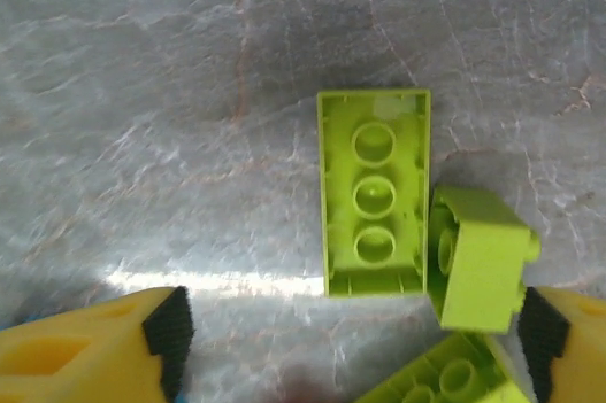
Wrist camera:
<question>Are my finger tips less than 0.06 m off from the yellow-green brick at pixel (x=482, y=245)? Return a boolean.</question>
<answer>true</answer>
